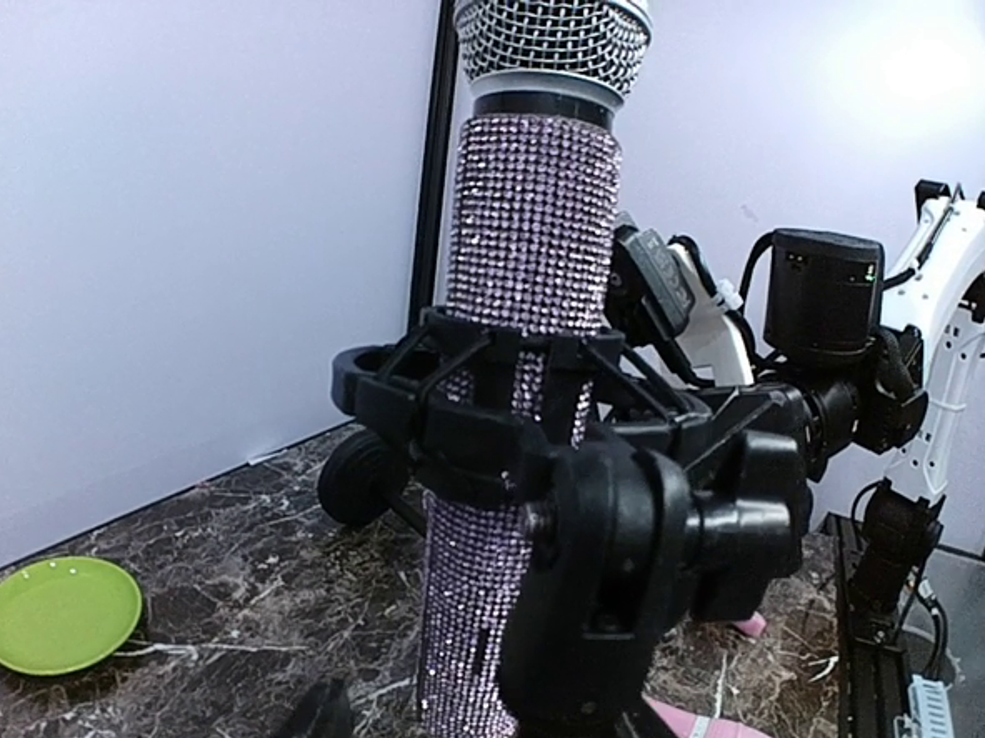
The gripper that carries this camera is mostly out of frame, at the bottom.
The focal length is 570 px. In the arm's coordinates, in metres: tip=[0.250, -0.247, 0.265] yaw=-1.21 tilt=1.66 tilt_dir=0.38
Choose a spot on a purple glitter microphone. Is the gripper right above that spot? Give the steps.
Purple glitter microphone: pixel (549, 65)
Going straight down, the gripper lands: below the picture
Offset right in the picture ~ 0.007 m
Offset up in the picture ~ 0.073 m
Picture right, in the arm's axes = (cos(yaw), sin(yaw)) = (cos(-1.21), sin(-1.21)) = (0.353, -0.936)
Picture up, in the arm's axes = (-sin(yaw), cos(yaw)) = (0.936, 0.353)
Move = offset right * picture right + offset up * picture up = 0.007 * (0.353, -0.936) + 0.073 * (0.936, 0.353) = (0.071, 0.019) m
Goal = tip + move = (0.250, -0.247) + (0.071, 0.019) = (0.321, -0.228) m
Length of the move = sqrt(0.071**2 + 0.019**2) = 0.073 m
Lined up (within 0.02 m)? 0.073 >= 0.02, so no
